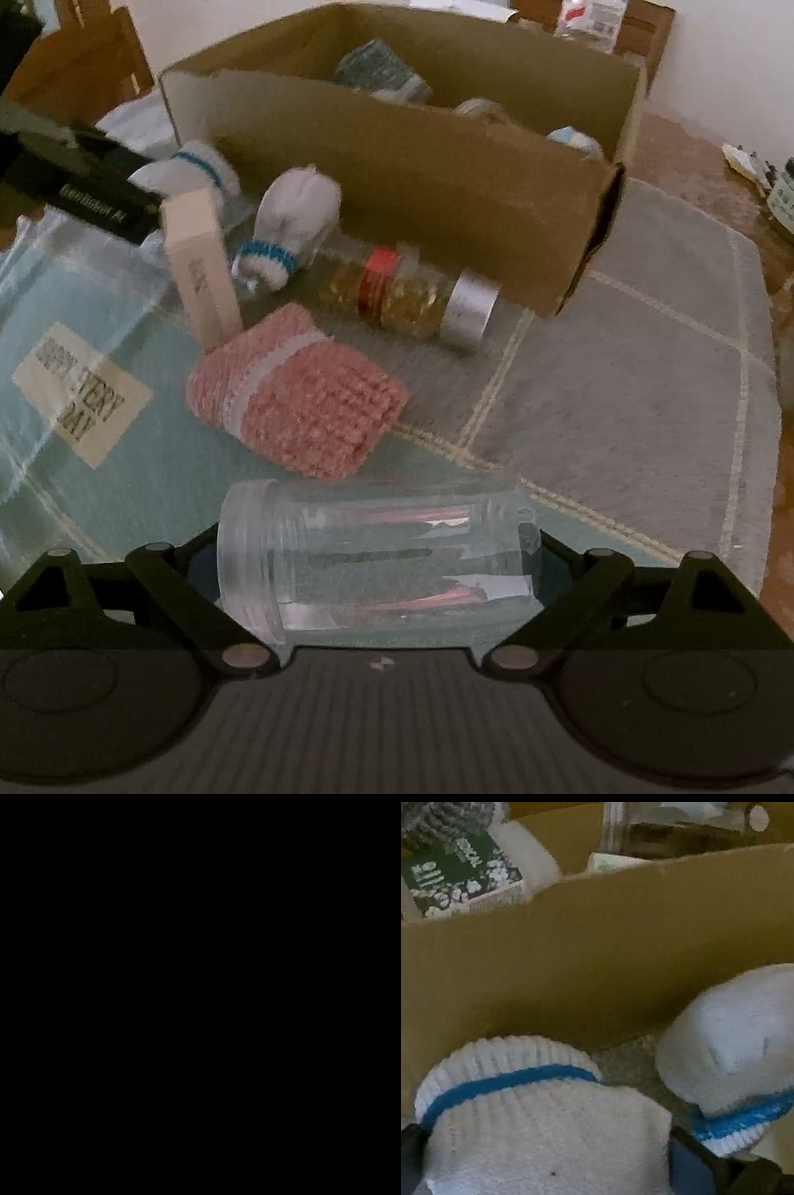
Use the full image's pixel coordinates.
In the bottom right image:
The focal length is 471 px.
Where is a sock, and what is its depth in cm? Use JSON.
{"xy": [545, 1166], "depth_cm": 12.4}
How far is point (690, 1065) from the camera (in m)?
0.18
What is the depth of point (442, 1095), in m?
0.14
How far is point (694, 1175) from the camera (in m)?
0.11
